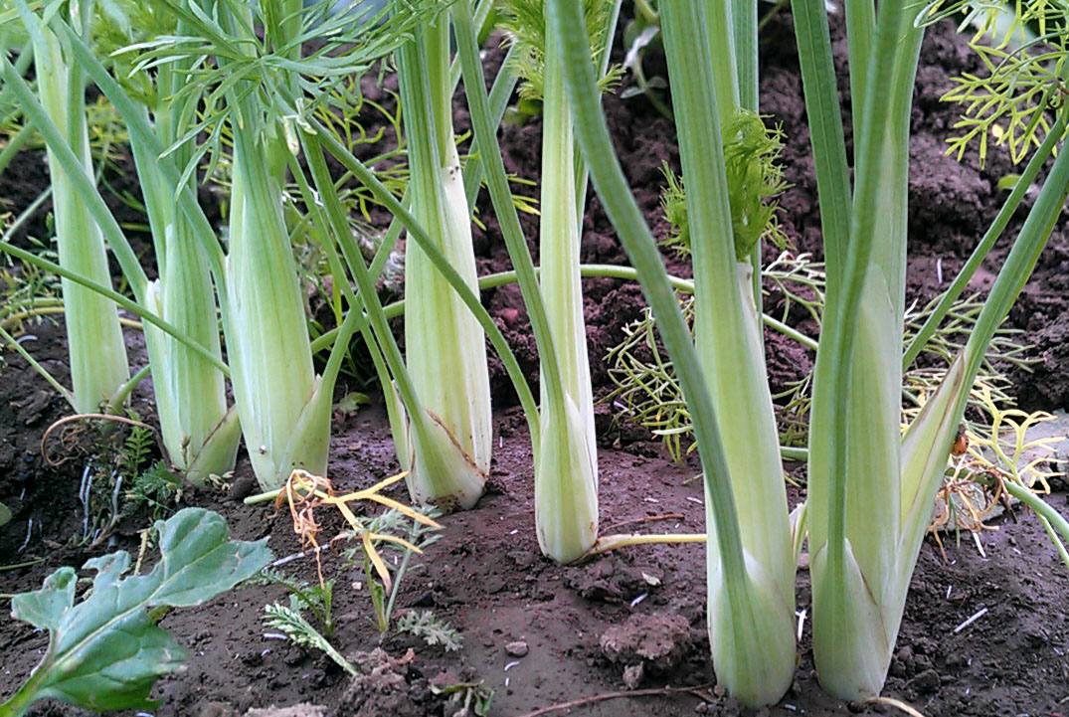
I need the length of the dirt clump at (646, 644). I need it in centimetres. Tell me briefly. 4.0 cm end to end.
Pick the farther one: the pale green stalk at (569, 342) or the dirt clump at (646, 644). Tell me briefly. the pale green stalk
Compute the depth of the green stem at (440, 266) in camera coordinates. I need it in centimetres. Answer in a sentence. The green stem at (440, 266) sits about 64.1 cm away.
